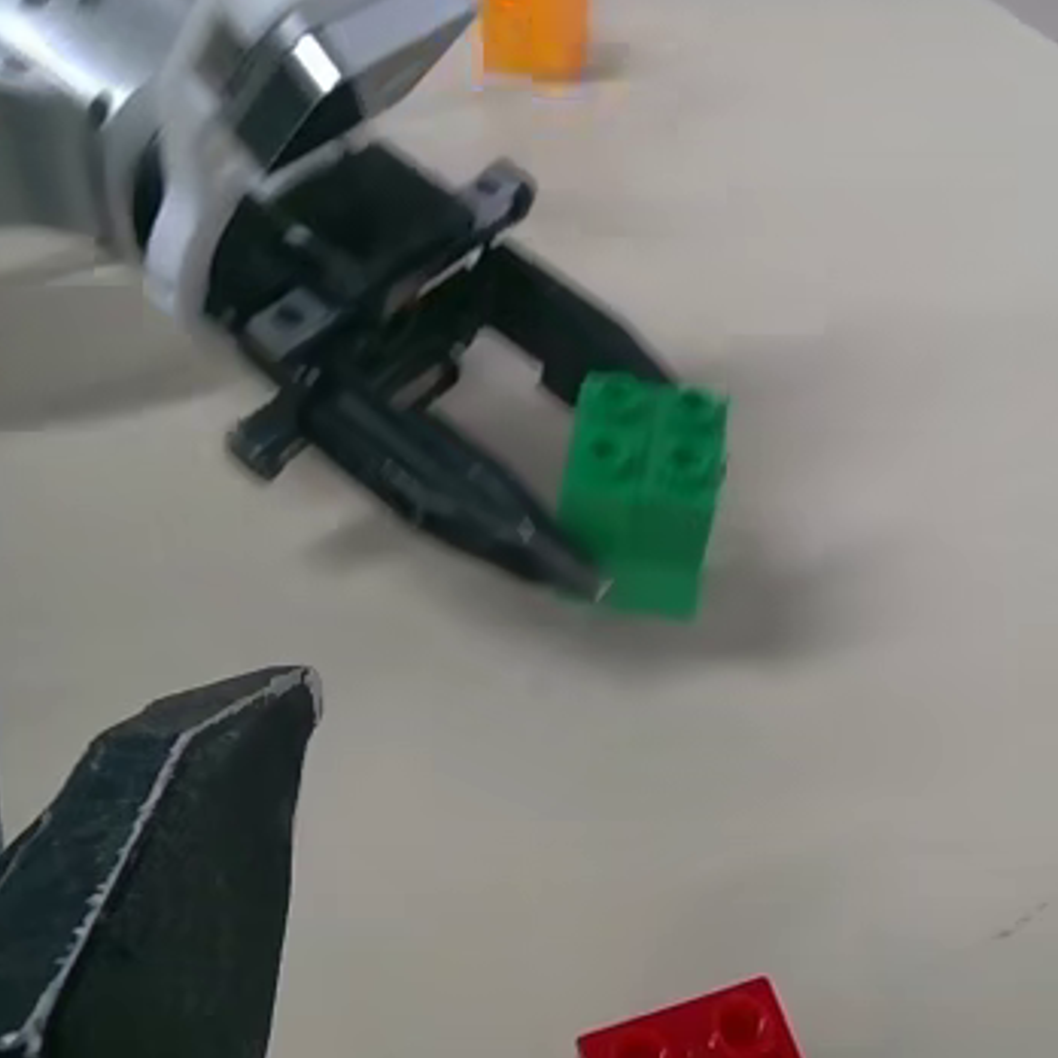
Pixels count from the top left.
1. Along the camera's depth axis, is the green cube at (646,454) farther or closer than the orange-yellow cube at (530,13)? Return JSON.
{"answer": "closer"}
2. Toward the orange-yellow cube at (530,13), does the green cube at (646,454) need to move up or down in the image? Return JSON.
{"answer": "up"}
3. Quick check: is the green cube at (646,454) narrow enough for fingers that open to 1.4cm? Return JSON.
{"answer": false}
